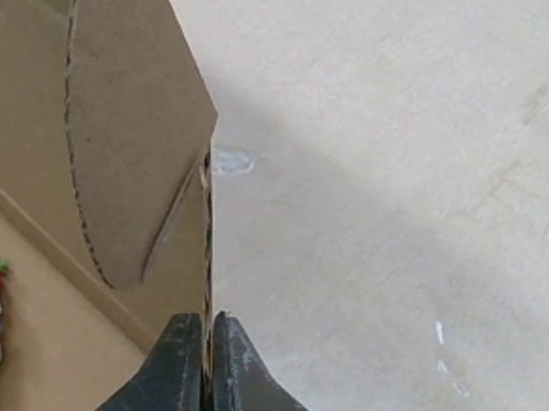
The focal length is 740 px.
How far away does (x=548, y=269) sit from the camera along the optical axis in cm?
31.6

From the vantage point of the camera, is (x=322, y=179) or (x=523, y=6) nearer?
(x=322, y=179)

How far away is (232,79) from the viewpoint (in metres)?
0.34

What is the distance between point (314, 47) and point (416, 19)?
0.05m

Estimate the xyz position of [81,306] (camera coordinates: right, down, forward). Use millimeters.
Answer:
(-72, 38, 272)

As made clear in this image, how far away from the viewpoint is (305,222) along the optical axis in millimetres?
318

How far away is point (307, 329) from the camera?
0.989 feet

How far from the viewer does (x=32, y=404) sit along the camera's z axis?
0.26 m

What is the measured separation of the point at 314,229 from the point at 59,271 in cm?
10.8

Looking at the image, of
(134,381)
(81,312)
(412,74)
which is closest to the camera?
(134,381)

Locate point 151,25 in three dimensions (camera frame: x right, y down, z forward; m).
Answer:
(-0.020, -0.029, 0.120)

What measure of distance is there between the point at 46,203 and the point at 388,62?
199 millimetres

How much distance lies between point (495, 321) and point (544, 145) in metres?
0.09

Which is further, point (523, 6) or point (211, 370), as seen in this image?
point (523, 6)

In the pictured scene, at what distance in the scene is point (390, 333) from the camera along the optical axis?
0.30 metres

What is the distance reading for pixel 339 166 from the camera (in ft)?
1.08

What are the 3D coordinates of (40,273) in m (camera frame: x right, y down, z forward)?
(-0.091, 0.026, 0.282)

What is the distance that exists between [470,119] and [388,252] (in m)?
0.07

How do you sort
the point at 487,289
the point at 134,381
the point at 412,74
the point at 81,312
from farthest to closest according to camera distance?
the point at 412,74
the point at 487,289
the point at 81,312
the point at 134,381

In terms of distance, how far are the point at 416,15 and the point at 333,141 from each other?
0.08 m

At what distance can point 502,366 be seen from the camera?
300 mm

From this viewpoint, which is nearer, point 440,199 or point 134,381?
point 134,381

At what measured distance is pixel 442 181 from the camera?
32.8 cm
